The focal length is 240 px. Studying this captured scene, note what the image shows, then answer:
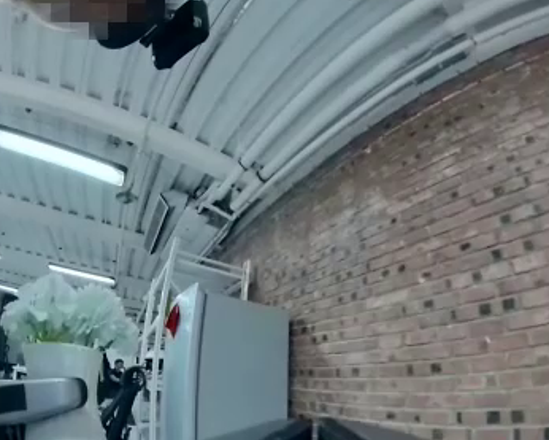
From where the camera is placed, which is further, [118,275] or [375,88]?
[118,275]

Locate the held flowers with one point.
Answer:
(64, 313)

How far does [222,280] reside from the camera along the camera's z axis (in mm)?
1906

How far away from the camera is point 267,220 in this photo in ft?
6.94

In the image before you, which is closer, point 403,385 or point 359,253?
point 403,385

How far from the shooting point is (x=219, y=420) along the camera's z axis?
0.78m

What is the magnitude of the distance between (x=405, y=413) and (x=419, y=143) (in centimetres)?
122.4

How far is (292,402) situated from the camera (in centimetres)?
103.8

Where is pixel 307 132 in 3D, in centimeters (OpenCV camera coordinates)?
(18.7, -54.4, 151.2)

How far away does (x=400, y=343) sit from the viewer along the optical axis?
0.74 metres

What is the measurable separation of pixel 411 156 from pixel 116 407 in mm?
2363

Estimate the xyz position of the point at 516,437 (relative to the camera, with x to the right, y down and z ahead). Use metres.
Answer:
(0.677, 0.556, 0.267)

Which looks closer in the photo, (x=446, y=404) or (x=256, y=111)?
(x=446, y=404)

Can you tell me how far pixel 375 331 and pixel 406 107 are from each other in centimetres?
125.7

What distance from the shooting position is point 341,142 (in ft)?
5.33

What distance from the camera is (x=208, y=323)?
0.98 meters

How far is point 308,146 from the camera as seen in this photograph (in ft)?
5.21

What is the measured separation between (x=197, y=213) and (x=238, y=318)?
4.967 ft
